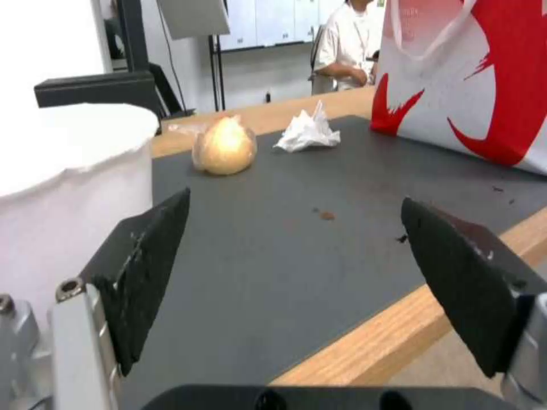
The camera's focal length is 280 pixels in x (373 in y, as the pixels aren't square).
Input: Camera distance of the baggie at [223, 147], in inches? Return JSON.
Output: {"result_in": 15.2}
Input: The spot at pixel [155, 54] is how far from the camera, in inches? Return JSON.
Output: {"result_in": 104.3}
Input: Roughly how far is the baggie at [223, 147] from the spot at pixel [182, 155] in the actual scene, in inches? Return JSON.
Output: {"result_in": 4.9}
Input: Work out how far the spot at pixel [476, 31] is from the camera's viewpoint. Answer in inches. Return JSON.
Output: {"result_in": 13.1}
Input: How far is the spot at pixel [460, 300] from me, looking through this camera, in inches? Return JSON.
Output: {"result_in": 3.5}
